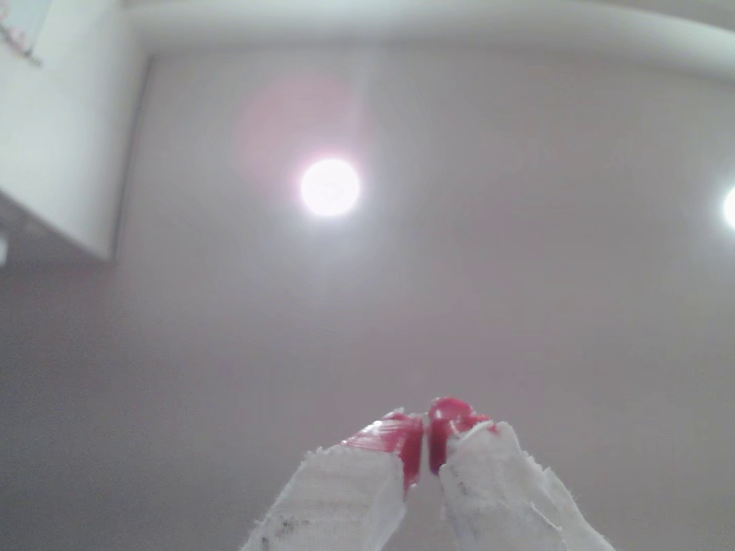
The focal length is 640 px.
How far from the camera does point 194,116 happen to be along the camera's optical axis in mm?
779

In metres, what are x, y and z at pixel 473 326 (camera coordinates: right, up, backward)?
(0.125, -0.060, -0.737)

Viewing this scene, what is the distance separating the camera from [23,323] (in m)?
0.75

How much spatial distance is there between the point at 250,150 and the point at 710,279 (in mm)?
624

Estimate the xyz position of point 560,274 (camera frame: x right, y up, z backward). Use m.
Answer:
(0.234, 0.002, -0.739)

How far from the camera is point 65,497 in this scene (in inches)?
28.64

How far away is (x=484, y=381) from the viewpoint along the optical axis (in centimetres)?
72.8

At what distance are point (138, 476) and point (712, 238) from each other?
2.698ft

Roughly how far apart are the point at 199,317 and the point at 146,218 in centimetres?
14.8

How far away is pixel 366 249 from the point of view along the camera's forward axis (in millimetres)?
753

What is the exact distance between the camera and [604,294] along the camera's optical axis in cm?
73.3

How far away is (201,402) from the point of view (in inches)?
29.05

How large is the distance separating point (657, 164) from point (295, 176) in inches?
18.69

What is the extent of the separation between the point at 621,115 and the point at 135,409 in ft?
2.44

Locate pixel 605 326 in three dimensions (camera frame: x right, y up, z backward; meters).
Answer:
(0.292, -0.062, -0.728)

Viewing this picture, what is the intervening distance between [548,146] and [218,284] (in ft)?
1.47

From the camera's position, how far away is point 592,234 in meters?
0.74

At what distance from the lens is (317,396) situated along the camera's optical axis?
0.73 m
